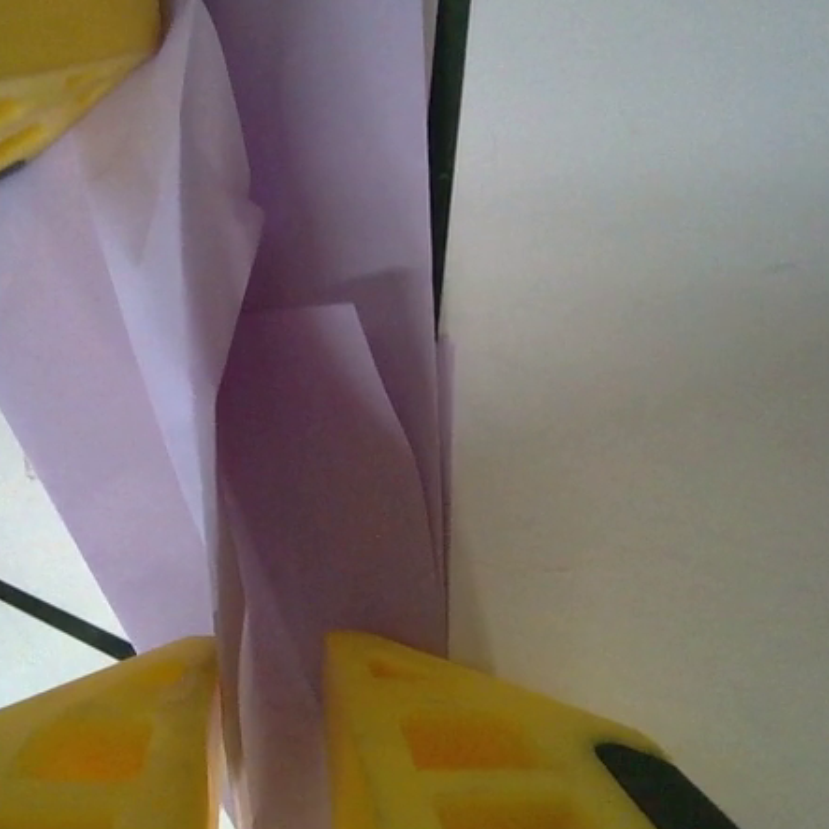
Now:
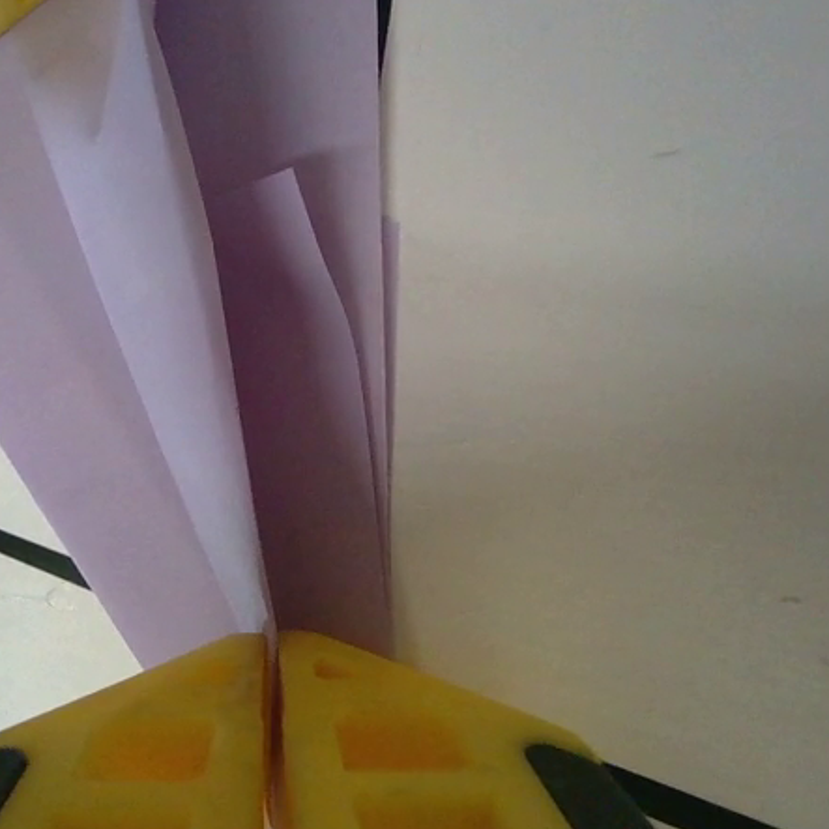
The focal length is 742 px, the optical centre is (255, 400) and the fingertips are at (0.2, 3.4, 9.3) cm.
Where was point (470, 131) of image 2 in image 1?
[539, 252]
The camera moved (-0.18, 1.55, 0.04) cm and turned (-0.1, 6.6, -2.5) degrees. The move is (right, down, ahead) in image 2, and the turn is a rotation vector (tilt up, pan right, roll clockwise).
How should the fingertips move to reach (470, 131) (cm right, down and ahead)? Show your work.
Match in image 1: (539, 252)
Lens distortion: small
Corrected for the turn = (539, 252) rotated by (0.1, -6.6, 2.5) degrees = (451, 266)
Shift in y = 266 - 131 = 135 px
Pixels from centre = 266 - 400 = -134 px
Depth = (focal length · move down - pixels from centre · move ahead) / shift = (742 · 1.55 - (-134) · 0.04) / 135 = (1150.1 - (-5.36)) / 135 = 1155.46 / 135 = 8.6 cm
Right of the camera = (x - centre x) · depth / focal length = (470 - 255) · 8.6 / 742 = 2.5 cm
Down from the camera = (y - centre y) · depth / focal length = (131 - 400) · 8.6 / 742 = -3.1 cm
Offset = (right, down, depth) - fingertips = (2.5, -3.1, 8.6) - (0.2, 3.4, 9.3) = (2.3, -6.5, -0.7) cm
Is that point where the fingertips would close? no
